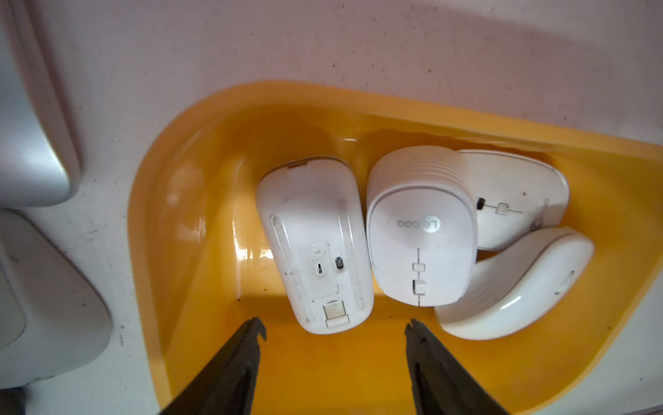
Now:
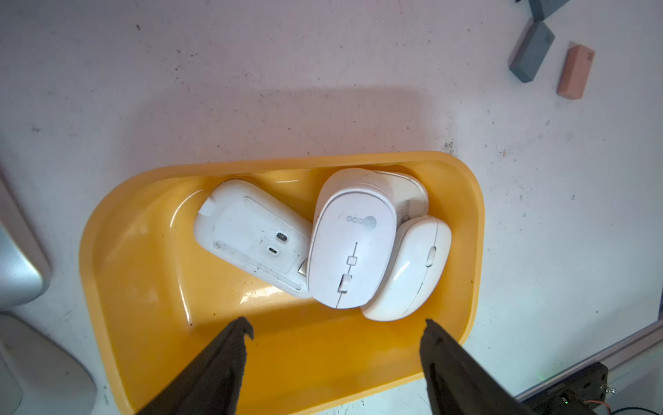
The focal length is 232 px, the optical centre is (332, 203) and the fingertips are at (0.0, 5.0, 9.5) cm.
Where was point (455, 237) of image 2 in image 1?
[601, 259]
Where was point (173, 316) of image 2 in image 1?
[220, 283]
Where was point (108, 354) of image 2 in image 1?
[148, 309]
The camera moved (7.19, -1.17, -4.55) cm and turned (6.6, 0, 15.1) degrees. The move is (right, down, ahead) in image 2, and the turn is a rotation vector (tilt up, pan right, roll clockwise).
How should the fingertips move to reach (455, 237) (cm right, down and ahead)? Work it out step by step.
Same point in image 1: (601, 259)
Lens distortion: small
Without the rotation = (601, 259) rotated by (-6.6, 0, -15.1) degrees = (614, 213)
Disparity in x = 614 - 455 = 159 px
Pixels from centre = 614 - 332 = 282 px
Depth = (focal length * move right - pixels from centre * move ahead) / disparity = (232 * 7.19 - 282 * (-4.55)) / 159 = (1668.08 - (-1283.1)) / 159 = 2951.18 / 159 = 18.6 cm
Right of the camera: about 9.9 cm
Down from the camera: about 2.5 cm
From the fingertips = (right, down, depth) - fingertips = (9.9, 2.5, 18.6) - (0.0, 5.0, 9.5) = (9.9, -2.5, 9.1) cm
If I closed now, would that point be between the fingertips? no
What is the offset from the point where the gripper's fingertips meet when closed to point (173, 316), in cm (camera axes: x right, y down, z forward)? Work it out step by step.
Same point in image 1: (220, 283)
Lens distortion: small
Without the rotation = (220, 283) rotated by (-6.6, 0, -15.1) degrees = (243, 343)
Disparity in x = 243 - 173 = 70 px
Pixels from centre = 243 - 332 = -89 px
Depth = (focal length * move right - pixels from centre * move ahead) / disparity = (232 * 7.19 - (-89) * (-4.55)) / 70 = (1668.08 - 404.95) / 70 = 1263.13 / 70 = 18.0 cm
Right of the camera: about -12.4 cm
Down from the camera: about 8.2 cm
From the fingertips = (right, down, depth) - fingertips = (-12.4, 8.2, 18.0) - (0.0, 5.0, 9.5) = (-12.4, 3.2, 8.5) cm
If I closed now, would that point be between the fingertips? no
